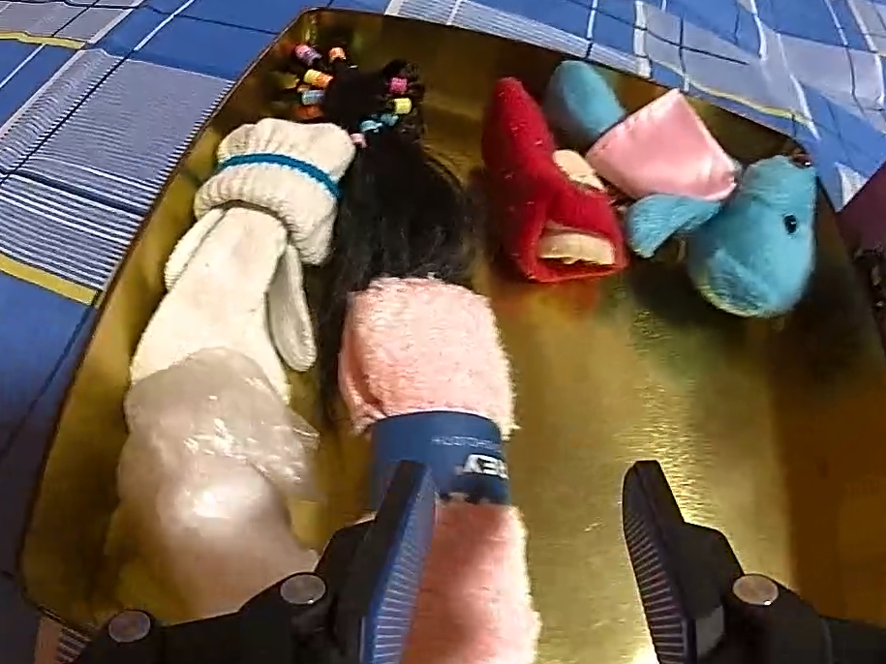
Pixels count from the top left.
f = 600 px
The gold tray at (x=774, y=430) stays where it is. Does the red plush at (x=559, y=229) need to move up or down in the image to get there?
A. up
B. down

B

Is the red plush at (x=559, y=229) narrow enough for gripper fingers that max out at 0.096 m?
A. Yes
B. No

A

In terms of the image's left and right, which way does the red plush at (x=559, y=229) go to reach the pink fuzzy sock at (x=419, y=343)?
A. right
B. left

B

